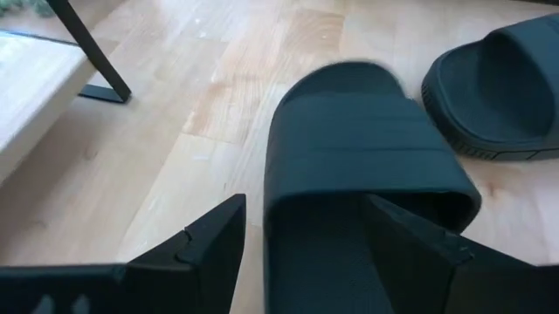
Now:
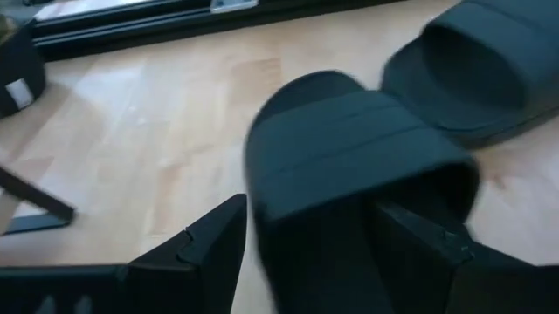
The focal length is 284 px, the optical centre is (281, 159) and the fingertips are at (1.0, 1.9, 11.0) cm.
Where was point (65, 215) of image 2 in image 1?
[122, 94]
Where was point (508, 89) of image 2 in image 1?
[539, 116]
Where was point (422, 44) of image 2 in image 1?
[481, 49]
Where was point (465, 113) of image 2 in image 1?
[490, 125]
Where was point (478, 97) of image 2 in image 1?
[509, 115]
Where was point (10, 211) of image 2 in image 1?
[86, 77]
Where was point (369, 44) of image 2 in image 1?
[435, 33]
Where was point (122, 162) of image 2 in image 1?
[178, 66]
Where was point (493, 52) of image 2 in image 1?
[542, 78]
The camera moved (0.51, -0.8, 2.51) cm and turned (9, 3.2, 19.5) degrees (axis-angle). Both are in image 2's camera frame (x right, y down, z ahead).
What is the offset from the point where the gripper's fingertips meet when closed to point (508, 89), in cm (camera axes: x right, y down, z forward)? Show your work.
Match in image 1: (539, 116)
Lens distortion: small
Without the rotation = (539, 116) rotated by (-9, -3.2, -19.5) degrees = (485, 87)
Disparity in x = 485 - 508 = -23 px
Pixels from centre = 485 - 281 = 204 px
Depth = (focal length × move right - pixels from centre × move ahead) / disparity = (284 × 0.51 - 204 × 2.51) / (-23) = (144.84 - 512.04) / (-23) = -367.2 / (-23) = 16.0 cm
Right of the camera ≈ 13.0 cm
Down from the camera ≈ -4.0 cm
From the fingertips = (right, down, depth) - fingertips = (13.0, -4.0, 16.0) - (1.0, 1.9, 11.0) = (12.0, -5.9, 5.0) cm
Would the fingertips close on that exact spot? no
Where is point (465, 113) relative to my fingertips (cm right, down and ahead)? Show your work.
Match in image 1: (490, 125)
Lens distortion: small
Without the rotation = (490, 125) rotated by (-9, -3.2, -19.5) degrees = (448, 108)
Disparity in x = 448 - 465 = -17 px
Pixels from centre = 448 - 281 = 167 px
Depth = (focal length × move right - pixels from centre × move ahead) / disparity = (284 × 0.51 - 167 × 2.51) / (-17) = (144.84 - 419.17) / (-17) = -274.33 / (-17) = 16.1 cm
Right of the camera = (x - centre x) × depth / focal length = (465 - 281) × 16.1 / 284 = 10.4 cm
Down from the camera = (y - centre y) × depth / focal length = (113 - 159) × 16.1 / 284 = -2.6 cm
From the fingertips = (right, down, depth) - fingertips = (10.4, -2.6, 16.1) - (1.0, 1.9, 11.0) = (9.4, -4.5, 5.1) cm
Would the fingertips close on that exact spot? no
